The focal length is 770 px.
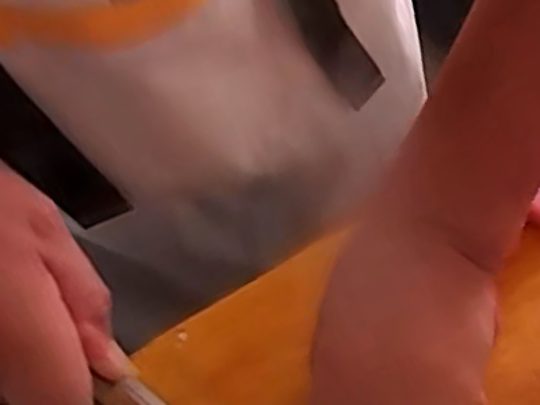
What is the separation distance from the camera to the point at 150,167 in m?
0.471

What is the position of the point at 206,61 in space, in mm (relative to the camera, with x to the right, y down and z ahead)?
(-28, -72, 430)

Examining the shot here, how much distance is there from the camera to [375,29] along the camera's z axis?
52.8cm

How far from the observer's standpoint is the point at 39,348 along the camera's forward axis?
27.6 centimetres

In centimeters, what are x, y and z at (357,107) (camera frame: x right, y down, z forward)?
(6.6, -6.6, 55.8)

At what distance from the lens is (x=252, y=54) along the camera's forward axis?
18.39 inches

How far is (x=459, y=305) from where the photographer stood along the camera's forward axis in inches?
12.51

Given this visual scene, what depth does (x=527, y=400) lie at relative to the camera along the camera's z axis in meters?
0.350

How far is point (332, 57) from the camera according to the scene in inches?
20.37

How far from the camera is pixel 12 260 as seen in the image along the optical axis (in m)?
0.283

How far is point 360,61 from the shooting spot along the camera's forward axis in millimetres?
535
